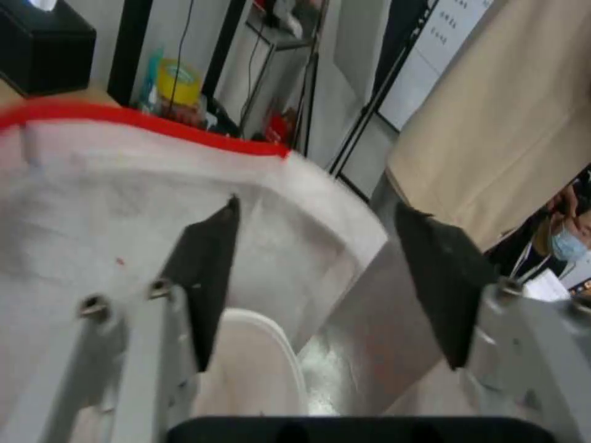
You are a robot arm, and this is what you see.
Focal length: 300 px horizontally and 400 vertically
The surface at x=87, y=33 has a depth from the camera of 55.1 centimetres.
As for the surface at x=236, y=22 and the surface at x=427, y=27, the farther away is the surface at x=427, y=27.
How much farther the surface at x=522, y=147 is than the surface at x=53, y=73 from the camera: 9.6 centimetres.
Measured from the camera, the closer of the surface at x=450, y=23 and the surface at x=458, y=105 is the surface at x=458, y=105.
